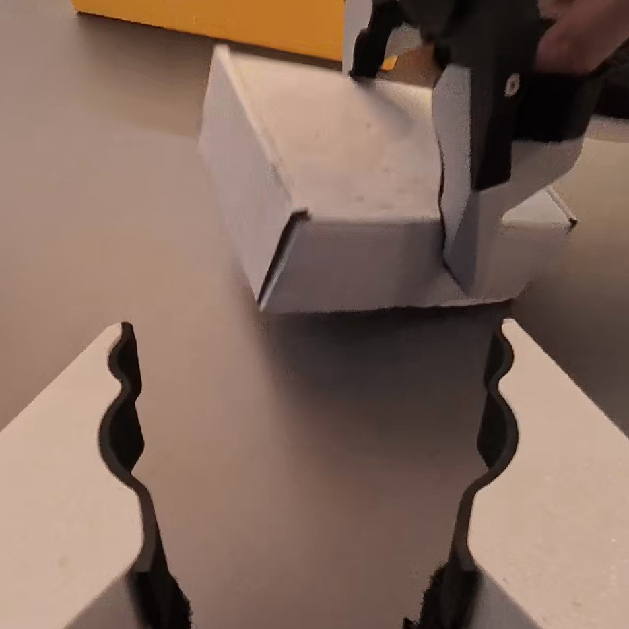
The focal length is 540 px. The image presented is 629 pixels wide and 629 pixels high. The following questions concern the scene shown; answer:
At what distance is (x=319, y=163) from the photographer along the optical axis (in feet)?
0.733

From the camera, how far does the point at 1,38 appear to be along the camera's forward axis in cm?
44.6

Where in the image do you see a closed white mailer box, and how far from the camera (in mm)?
[334,173], 222 mm

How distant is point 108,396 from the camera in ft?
0.330

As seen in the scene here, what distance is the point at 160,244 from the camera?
0.325m

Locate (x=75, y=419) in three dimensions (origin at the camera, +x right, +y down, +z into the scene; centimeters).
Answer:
(-4.2, 1.9, 9.5)

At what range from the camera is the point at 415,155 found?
0.253m

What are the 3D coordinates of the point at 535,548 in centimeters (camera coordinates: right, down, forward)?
(3.0, 3.1, 7.0)

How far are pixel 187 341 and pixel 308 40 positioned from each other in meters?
0.260

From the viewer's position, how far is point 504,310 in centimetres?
29.9

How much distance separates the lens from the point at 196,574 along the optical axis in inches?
8.64

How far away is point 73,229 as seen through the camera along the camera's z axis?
331 mm
